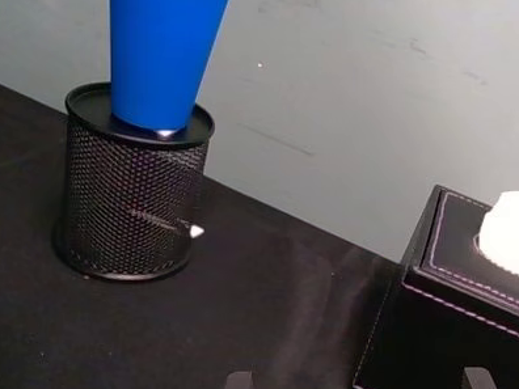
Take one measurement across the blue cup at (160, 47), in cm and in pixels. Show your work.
Physical span ≈ 5.1 cm
Edges: (111, 34), (208, 61)
Span in the image = √((208 − 111)² + (61 − 34)²) = 101 px
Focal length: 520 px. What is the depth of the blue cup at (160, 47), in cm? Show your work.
Depth = focal length × physical span ÷ span in the image = 520 × 5.1 ÷ 101 = 26.3 cm
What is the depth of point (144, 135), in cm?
27.7
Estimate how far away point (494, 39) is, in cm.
58.6
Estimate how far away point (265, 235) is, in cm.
41.1
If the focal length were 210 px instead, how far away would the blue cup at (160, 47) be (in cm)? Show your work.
Depth = focal length × physical span ÷ span in the image = 210 × 5.1 ÷ 101 = 10.6 cm
